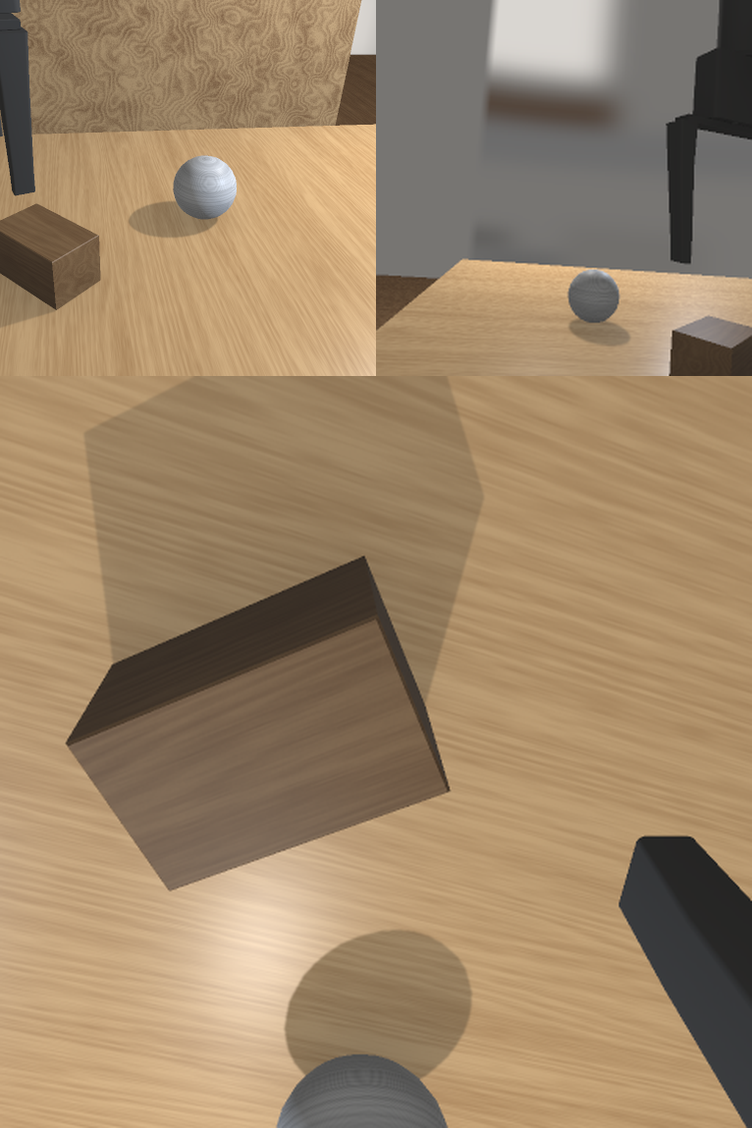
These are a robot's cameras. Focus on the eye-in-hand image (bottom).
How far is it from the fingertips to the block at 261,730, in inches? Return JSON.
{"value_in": 2.5}
